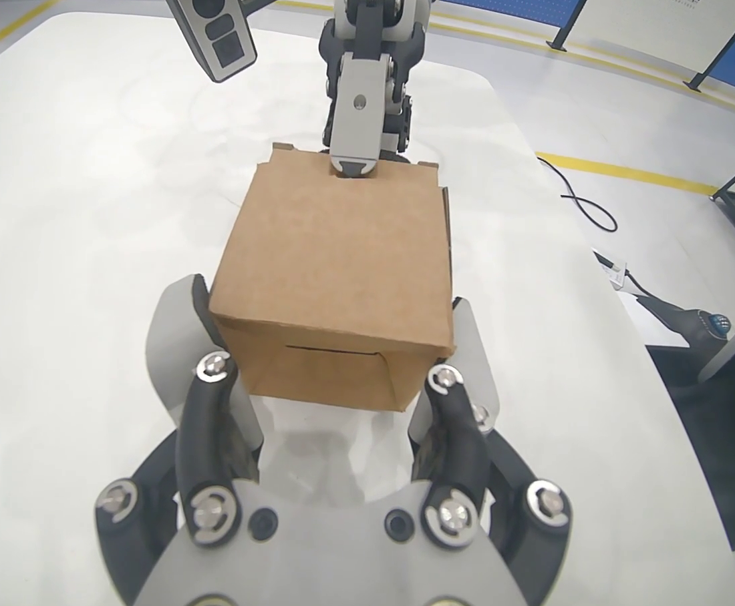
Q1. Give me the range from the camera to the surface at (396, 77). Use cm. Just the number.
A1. 16.1

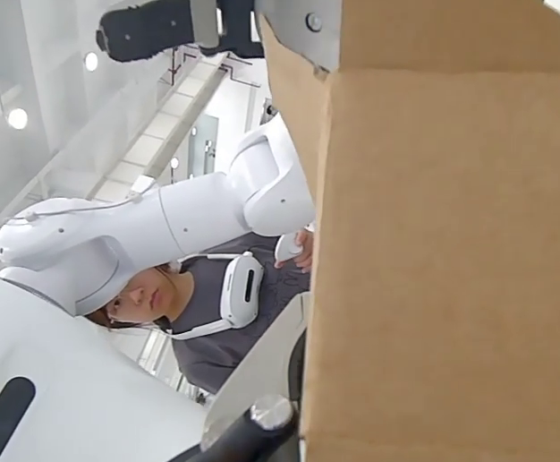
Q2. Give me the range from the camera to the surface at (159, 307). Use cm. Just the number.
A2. 94.5

